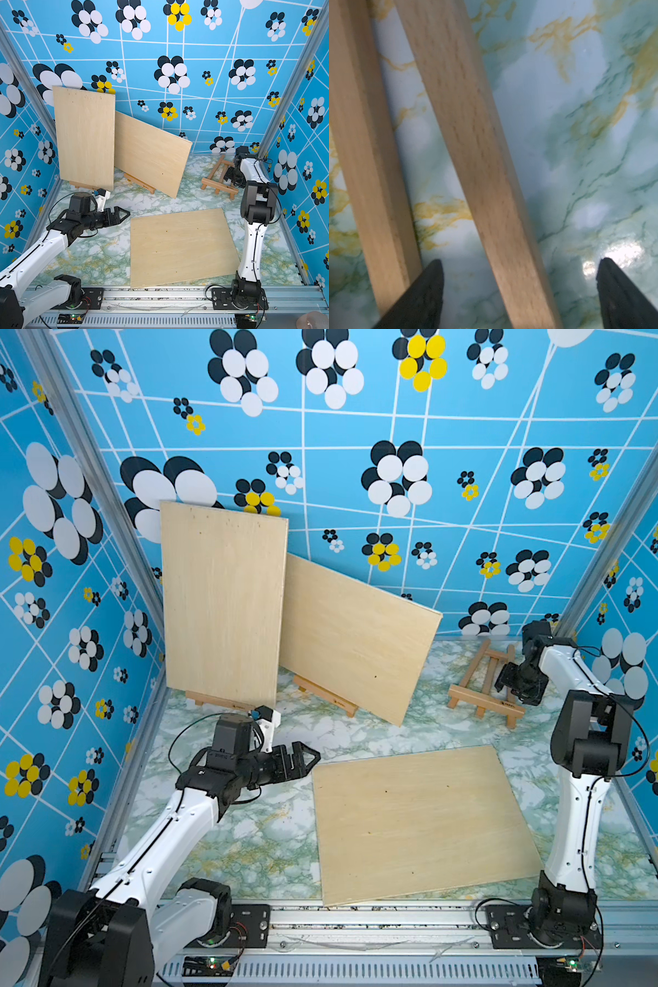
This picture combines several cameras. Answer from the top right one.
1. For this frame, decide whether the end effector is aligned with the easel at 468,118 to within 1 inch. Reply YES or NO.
NO
